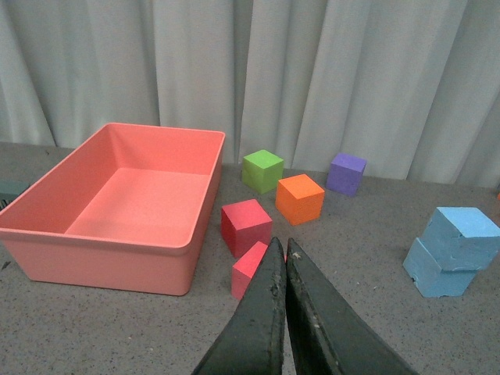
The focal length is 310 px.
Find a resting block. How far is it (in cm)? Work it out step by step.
Pixel: (344, 177)
Edges: (339, 191), (351, 155)
Size in the image = √((351 − 339)² + (191 − 155)²) = 38 px
Real size ≈ 8.0 cm
Distance = focal length × real size ÷ size in the image = 310 × 8.0 ÷ 38 = 65.3 cm
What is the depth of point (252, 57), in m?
0.593
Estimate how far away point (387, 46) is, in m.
0.578
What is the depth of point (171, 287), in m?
0.402
